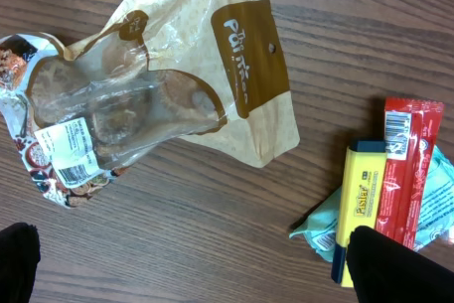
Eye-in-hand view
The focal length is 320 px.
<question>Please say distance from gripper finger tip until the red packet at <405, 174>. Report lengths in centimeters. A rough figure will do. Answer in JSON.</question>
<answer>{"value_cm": 19}</answer>
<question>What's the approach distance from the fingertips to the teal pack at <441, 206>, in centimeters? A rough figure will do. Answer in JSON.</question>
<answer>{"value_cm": 11}</answer>
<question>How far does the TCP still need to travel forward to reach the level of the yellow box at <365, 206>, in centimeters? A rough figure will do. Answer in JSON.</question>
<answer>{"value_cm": 11}</answer>
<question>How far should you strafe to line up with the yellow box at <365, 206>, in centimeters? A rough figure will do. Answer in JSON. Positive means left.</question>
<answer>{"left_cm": -12}</answer>
